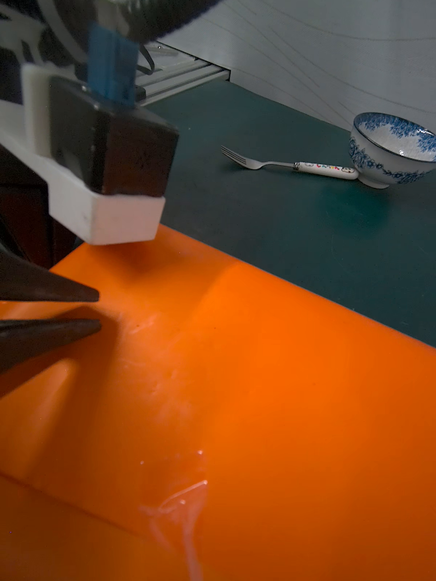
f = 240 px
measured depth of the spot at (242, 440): 3 in
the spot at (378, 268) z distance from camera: 10 in
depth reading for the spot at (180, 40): 21 in
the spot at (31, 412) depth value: 3 in
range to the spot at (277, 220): 11 in
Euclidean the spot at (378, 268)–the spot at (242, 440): 10 in
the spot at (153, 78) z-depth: 17 in
